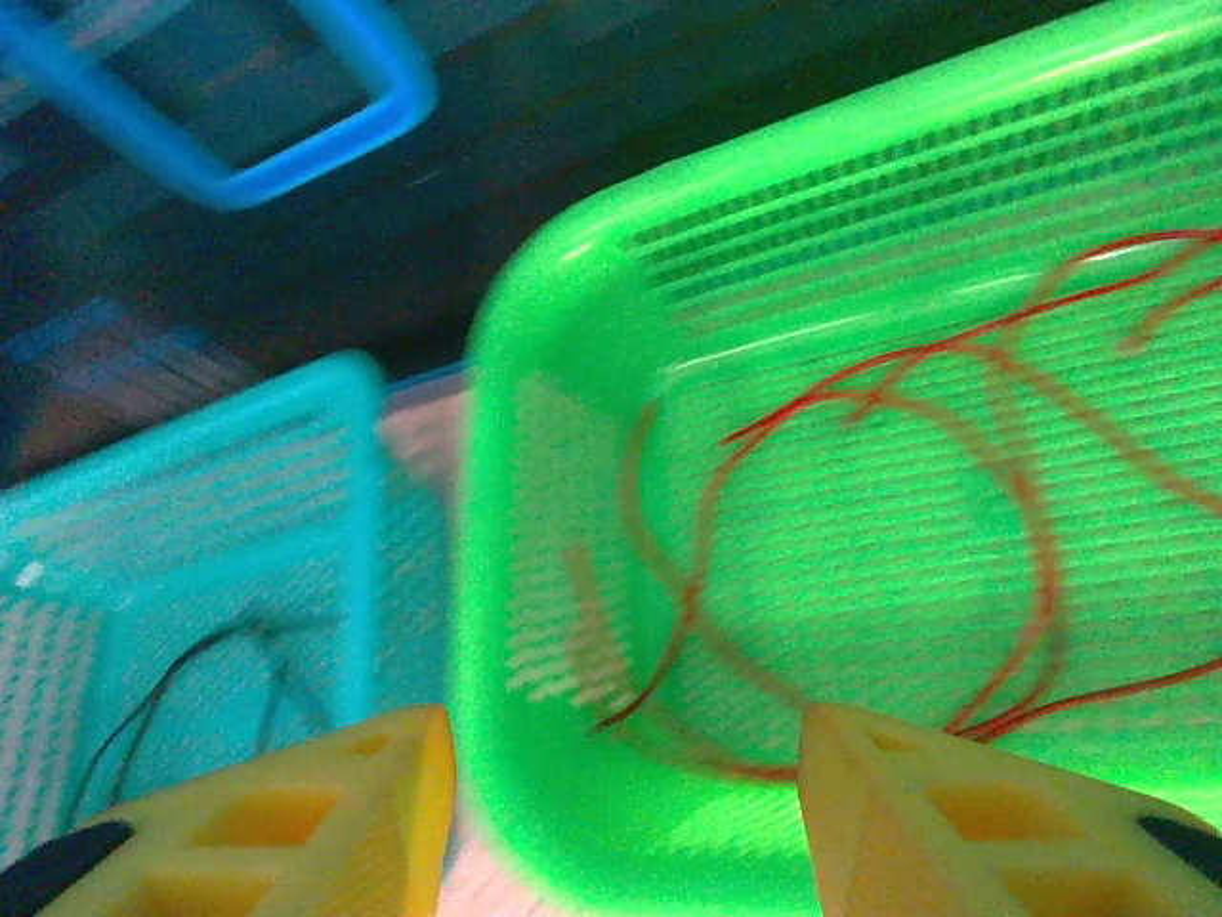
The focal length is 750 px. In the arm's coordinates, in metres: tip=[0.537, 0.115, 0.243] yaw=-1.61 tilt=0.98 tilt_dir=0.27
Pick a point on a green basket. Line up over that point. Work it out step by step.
Green basket: pixel (892, 218)
Going straight down, the gripper lands at: (880, 798)
Error right in the picture ≈ 0.047 m
Error up in the picture ≈ 0.212 m
Picture right, in the arm's axes = (cos(yaw), sin(yaw)) = (cos(-1.61), sin(-1.61)) = (-0.039, -0.999)
Picture up, in the arm's axes = (-sin(yaw), cos(yaw)) = (0.999, -0.039)
Move = error right × picture right + error up × picture up = 0.047 × (-0.039, -0.999) + 0.212 × (0.999, -0.039) = (0.210, -0.055) m
Goal = tip + move = (0.537, 0.115) + (0.210, -0.055) = (0.747, 0.060) m
Length of the move = √(0.210² + (-0.055)²) = 0.217 m
Lined up already (within 0.02 m)? 0.217 ≥ 0.02, so no
